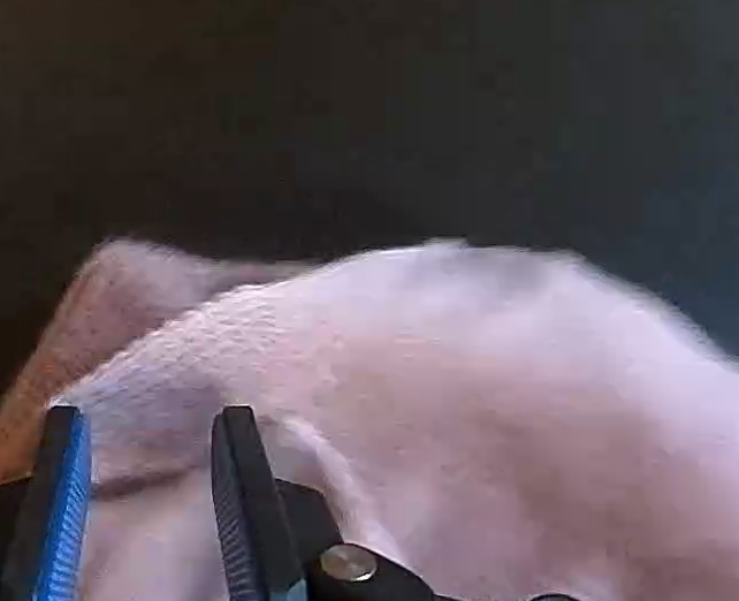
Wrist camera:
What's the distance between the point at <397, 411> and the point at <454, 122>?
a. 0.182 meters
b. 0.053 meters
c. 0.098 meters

c. 0.098 meters

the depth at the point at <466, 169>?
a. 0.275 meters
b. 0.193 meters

b. 0.193 meters

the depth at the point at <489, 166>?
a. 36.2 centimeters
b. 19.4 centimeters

b. 19.4 centimeters

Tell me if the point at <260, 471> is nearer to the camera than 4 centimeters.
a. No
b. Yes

a. No

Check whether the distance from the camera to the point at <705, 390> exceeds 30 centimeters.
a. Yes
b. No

b. No

